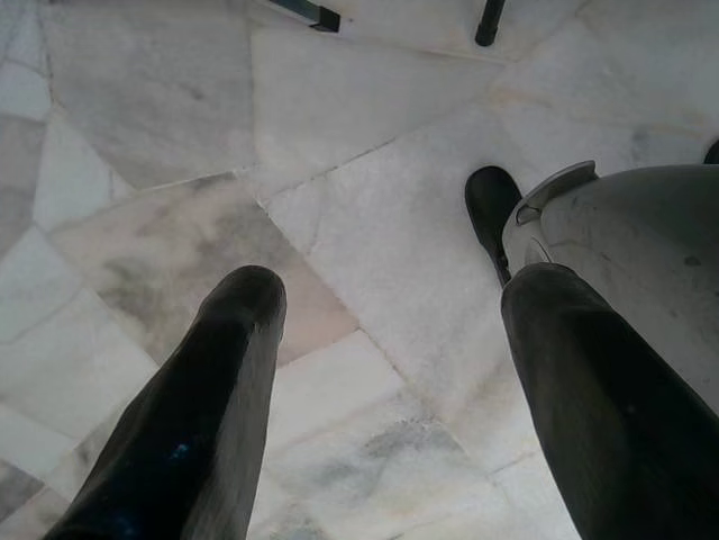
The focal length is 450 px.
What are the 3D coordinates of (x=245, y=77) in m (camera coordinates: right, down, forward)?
(-0.148, -0.252, 0.569)

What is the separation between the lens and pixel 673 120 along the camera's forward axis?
0.520 m

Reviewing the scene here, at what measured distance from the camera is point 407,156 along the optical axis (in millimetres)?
566

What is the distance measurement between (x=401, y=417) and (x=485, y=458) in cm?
13.0

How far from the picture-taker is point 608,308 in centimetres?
7.6

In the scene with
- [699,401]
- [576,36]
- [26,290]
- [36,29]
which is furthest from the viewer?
[26,290]

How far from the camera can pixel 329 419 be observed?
645 millimetres

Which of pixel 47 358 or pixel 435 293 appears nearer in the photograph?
pixel 435 293

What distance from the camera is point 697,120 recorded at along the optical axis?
1.696 ft

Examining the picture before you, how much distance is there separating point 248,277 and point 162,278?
60.3 cm

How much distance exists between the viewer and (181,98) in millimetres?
584

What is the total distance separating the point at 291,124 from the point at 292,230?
136 millimetres

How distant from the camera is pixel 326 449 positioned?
65.6 centimetres

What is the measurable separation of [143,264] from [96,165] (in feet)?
0.493

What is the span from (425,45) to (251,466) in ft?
1.852

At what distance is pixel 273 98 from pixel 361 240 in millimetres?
214

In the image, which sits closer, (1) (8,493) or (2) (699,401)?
(2) (699,401)

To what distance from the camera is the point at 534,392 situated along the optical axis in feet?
0.288

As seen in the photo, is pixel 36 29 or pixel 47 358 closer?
pixel 36 29

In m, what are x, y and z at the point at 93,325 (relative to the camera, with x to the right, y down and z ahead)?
(-0.405, 0.078, 0.671)

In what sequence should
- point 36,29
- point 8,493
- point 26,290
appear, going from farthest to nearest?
point 8,493 → point 26,290 → point 36,29

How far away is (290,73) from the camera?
0.562m

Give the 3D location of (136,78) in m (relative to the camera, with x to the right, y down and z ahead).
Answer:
(-0.298, -0.259, 0.586)
